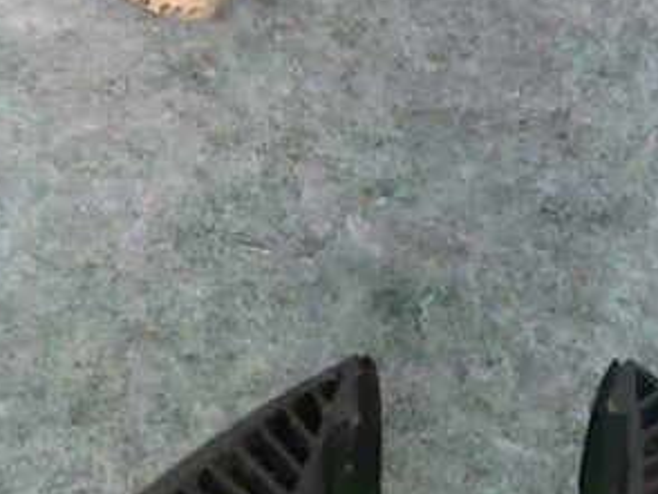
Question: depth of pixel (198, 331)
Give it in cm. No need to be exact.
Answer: 17 cm

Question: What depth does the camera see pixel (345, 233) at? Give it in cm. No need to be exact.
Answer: 18 cm

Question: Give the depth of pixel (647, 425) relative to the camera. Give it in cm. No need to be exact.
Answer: 12 cm

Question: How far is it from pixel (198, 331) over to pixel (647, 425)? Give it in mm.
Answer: 80 mm

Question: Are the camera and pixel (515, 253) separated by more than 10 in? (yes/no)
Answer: no

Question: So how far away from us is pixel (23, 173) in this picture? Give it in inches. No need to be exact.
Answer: 7 in

